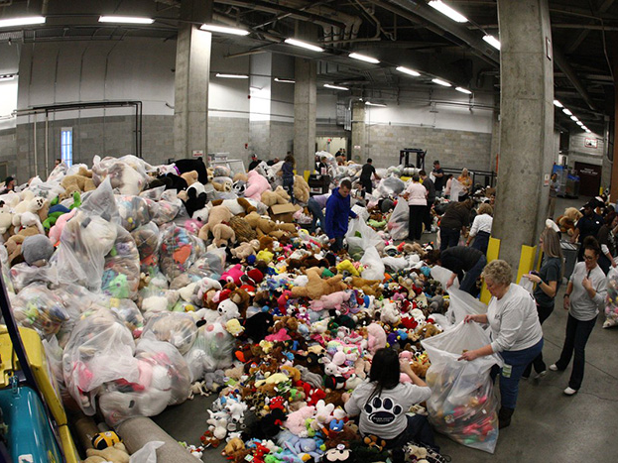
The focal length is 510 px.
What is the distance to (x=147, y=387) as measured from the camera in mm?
4226

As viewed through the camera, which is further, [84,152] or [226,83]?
[226,83]

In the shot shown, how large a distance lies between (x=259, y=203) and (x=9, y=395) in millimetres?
6566

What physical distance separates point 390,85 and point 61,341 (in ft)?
73.2

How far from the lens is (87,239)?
5.52 meters

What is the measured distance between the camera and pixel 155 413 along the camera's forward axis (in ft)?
14.0

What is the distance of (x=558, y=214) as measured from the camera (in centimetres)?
1697

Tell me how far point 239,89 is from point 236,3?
815 cm

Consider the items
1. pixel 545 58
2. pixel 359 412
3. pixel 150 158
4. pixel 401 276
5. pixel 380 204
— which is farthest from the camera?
pixel 150 158

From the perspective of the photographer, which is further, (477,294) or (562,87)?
(562,87)

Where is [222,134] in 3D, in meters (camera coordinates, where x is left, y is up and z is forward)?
(3.29, 3.71, 19.54)

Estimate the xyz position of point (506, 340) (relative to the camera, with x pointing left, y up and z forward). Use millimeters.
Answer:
(-1581, -874, 4068)

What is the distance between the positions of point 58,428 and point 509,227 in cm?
562

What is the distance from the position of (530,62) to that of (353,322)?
394 cm

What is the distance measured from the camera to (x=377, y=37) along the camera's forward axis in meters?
15.0

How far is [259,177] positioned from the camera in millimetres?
10244

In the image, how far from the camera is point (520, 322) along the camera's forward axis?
4.07 metres

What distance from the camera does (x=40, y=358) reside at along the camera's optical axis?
10.3ft

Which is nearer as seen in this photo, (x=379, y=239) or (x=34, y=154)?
(x=379, y=239)

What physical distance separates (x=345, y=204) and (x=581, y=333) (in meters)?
4.10

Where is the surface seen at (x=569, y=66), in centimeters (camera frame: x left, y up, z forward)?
(-783, 494, 1520)

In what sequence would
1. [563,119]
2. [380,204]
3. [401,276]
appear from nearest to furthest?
[401,276] → [380,204] → [563,119]

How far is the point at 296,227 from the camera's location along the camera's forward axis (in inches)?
367
